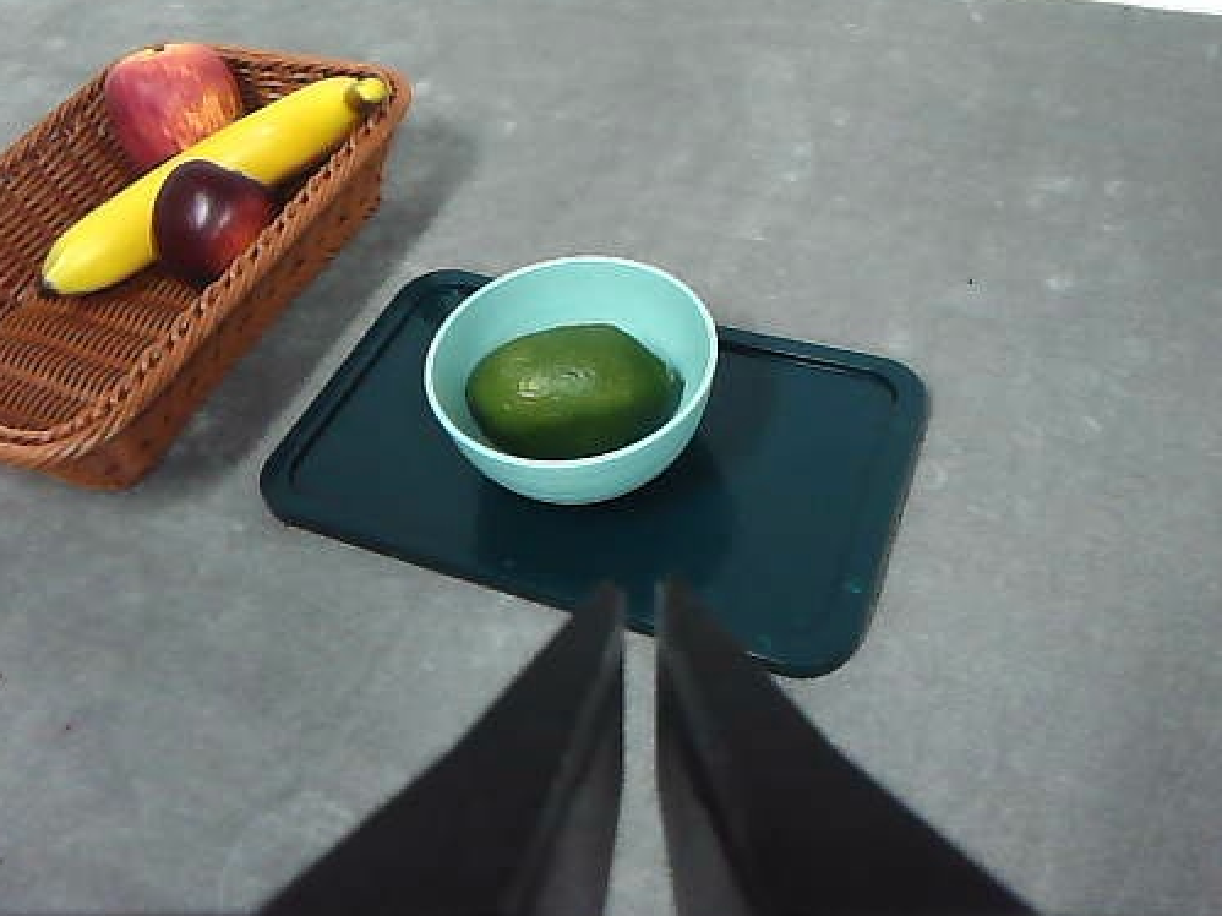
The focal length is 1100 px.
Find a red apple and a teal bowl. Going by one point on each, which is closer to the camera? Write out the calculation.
Red apple: at (170, 94), depth ≈ 59.9 cm
Teal bowl: at (579, 290), depth ≈ 49.4 cm
Compare the depths: 49.4 < 59.9
Closer: teal bowl
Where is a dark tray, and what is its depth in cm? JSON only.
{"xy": [775, 515], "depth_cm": 45.3}
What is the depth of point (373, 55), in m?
0.76
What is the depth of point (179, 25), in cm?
81.2
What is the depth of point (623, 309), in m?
0.49
